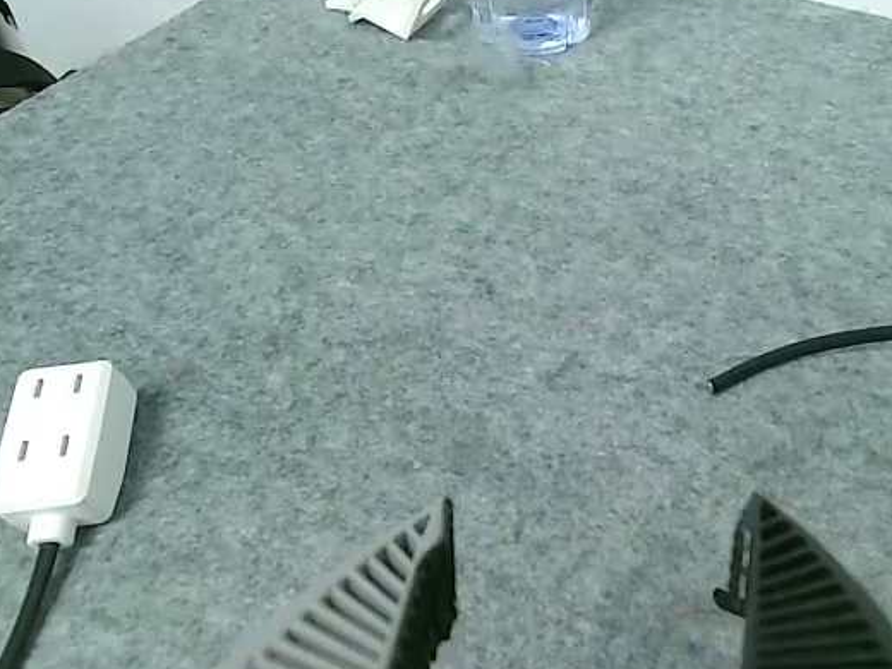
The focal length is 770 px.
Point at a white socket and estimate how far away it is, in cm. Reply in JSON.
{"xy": [57, 436], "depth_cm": 22.7}
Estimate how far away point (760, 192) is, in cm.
31.6
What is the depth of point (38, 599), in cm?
21.1
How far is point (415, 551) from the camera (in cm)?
11.0
